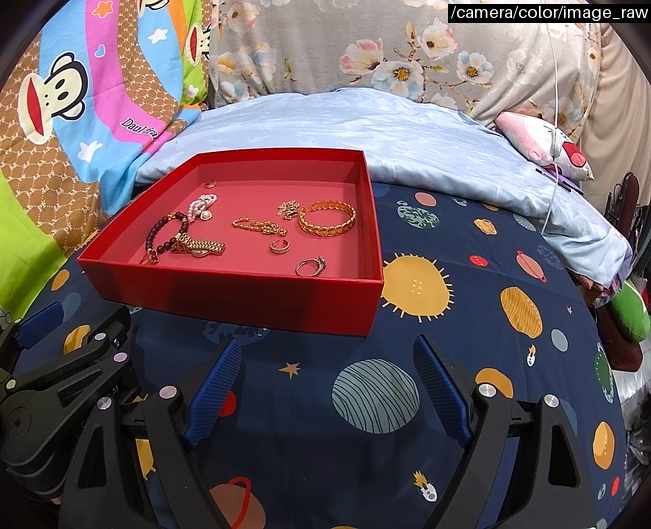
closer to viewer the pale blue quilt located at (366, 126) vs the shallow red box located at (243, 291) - the shallow red box
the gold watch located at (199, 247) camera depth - 21.1 cm
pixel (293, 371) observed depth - 13.8 cm
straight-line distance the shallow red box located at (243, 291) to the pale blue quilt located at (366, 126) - 52.3 cm
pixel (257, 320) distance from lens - 15.3 cm
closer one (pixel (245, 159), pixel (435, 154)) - pixel (245, 159)
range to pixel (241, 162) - 31.4 cm
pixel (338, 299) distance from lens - 13.3 cm
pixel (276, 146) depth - 36.1 cm
